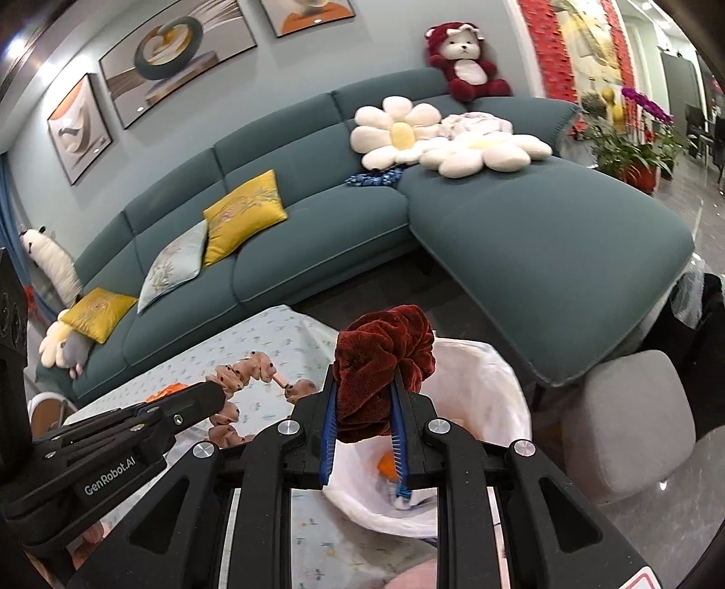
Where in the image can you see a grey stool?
(630,422)

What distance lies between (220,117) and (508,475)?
179.9 cm

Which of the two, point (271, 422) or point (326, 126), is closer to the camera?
point (271, 422)

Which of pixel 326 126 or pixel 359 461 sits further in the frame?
pixel 326 126

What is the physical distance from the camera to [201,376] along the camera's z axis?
1.651 ft

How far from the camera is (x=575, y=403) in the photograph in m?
0.416

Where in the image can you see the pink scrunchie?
[245, 376]

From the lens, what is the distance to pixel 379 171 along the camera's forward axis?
1188 millimetres

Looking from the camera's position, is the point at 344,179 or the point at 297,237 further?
the point at 344,179

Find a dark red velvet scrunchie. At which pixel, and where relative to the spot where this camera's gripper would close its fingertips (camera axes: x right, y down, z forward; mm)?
(385, 354), offset (7, -17, -20)

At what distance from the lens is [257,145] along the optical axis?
124.2 cm

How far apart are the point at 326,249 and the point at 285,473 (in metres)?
0.906

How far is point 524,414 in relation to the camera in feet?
0.794

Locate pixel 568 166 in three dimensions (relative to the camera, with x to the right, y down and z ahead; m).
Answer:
(0.721, -0.491, 0.707)

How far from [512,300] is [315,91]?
1527mm

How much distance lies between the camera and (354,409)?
0.333 ft

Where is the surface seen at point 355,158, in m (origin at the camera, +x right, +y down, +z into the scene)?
(-0.042, -0.733, 1.280)

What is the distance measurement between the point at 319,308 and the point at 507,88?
1.666 m

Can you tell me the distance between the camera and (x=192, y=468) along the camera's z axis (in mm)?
55

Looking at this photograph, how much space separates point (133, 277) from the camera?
1.274 metres
